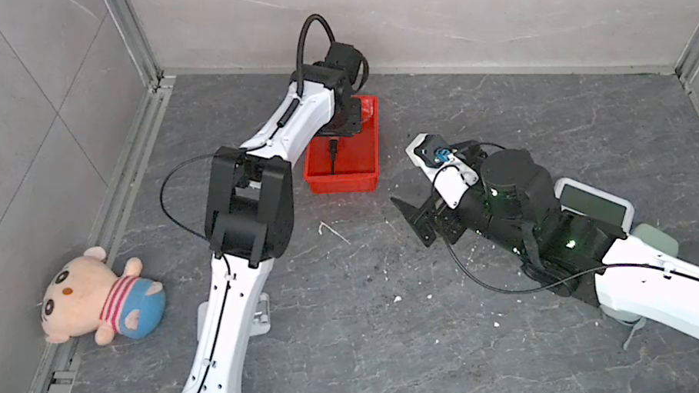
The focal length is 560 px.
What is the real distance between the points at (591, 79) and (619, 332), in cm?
55.7
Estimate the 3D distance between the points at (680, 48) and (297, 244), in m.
0.924
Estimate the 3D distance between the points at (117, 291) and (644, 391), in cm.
79.8
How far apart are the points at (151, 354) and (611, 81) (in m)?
1.027
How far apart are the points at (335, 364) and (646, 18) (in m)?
0.906
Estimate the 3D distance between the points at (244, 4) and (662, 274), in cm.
90.5
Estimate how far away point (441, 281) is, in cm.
92.9
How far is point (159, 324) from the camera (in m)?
0.869
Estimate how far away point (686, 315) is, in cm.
50.2
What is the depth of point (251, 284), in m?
0.671
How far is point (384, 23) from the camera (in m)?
1.178
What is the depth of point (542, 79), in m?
1.228
